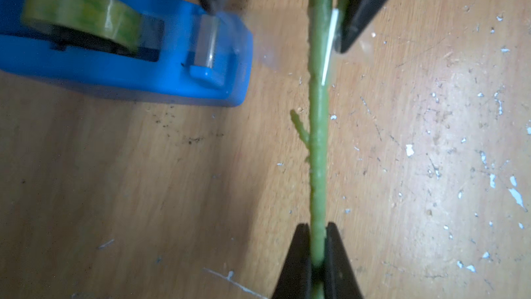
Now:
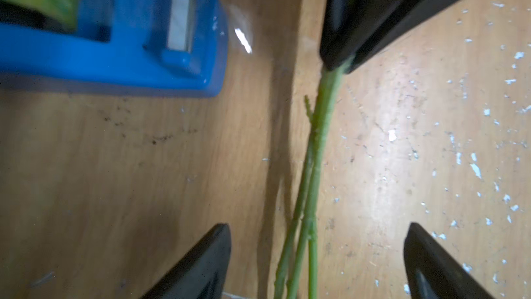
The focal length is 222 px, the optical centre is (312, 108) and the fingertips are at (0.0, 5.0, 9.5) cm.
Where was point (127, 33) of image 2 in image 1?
[170, 54]
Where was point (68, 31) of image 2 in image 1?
[132, 55]
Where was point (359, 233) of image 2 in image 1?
[371, 249]
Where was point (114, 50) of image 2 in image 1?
[161, 68]
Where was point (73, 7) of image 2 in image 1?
[135, 36]
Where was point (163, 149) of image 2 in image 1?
[196, 148]
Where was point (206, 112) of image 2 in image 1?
[231, 119]
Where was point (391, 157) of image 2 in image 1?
[408, 172]
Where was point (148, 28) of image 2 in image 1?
[185, 50]
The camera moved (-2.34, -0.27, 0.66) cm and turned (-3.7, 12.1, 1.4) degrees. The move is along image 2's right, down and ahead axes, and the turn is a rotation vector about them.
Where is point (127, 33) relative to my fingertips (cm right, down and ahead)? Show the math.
In image 1: (170, 54)
Lens distortion: small
Without the rotation = (170, 54) rotated by (3.7, -12.1, -1.4) degrees = (86, 32)
Disparity in x = 86 - 127 = -41 px
Pixels from centre = 86 - 312 = -226 px
Depth = (focal length · move right - pixels from centre · move ahead) / disparity = (222 · (-2.34) - (-226) · 0.66) / (-41) = (-519.48 - (-149.16)) / (-41) = -370.32 / (-41) = 9.0 cm
Right of the camera ≈ -7.6 cm
Down from the camera ≈ -2.9 cm
From the fingertips = (right, down, depth) - fingertips = (-7.6, -2.9, 9.0) - (0.0, 5.0, 9.5) = (-7.6, -7.9, -0.5) cm
Between the fingers? no
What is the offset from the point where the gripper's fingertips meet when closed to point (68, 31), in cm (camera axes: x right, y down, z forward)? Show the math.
In image 1: (132, 55)
Lens distortion: small
Without the rotation = (132, 55) rotated by (3.7, -12.1, -1.4) degrees = (29, 31)
Disparity in x = 29 - 68 = -39 px
Pixels from centre = 29 - 312 = -283 px
Depth = (focal length · move right - pixels from centre · move ahead) / disparity = (222 · (-2.34) - (-283) · 0.66) / (-39) = (-519.48 - (-186.78)) / (-39) = -332.7 / (-39) = 8.5 cm
Right of the camera ≈ -9.4 cm
Down from the camera ≈ -2.8 cm
From the fingertips = (right, down, depth) - fingertips = (-9.4, -2.8, 8.5) - (0.0, 5.0, 9.5) = (-9.4, -7.8, -1.0) cm
Between the fingers? no
